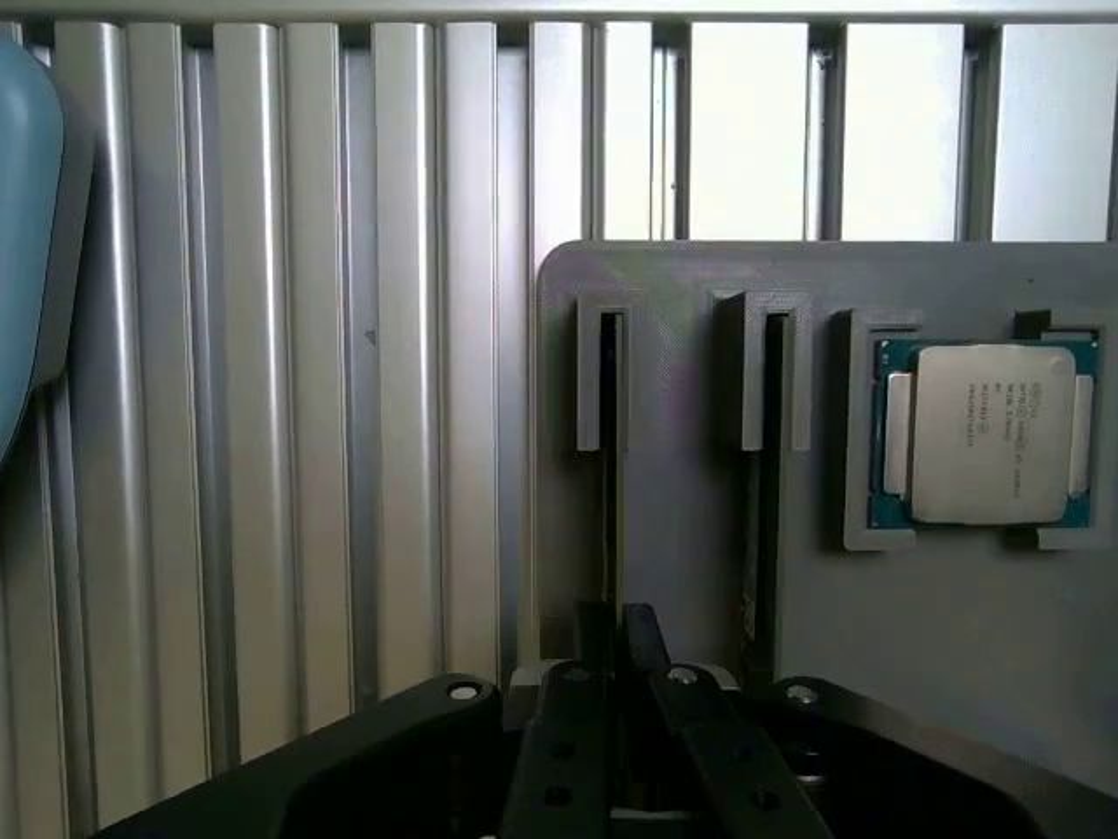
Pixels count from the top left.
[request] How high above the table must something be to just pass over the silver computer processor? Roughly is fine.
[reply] 2 cm
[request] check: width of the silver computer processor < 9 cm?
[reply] yes
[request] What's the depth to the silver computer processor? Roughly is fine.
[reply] 16 cm
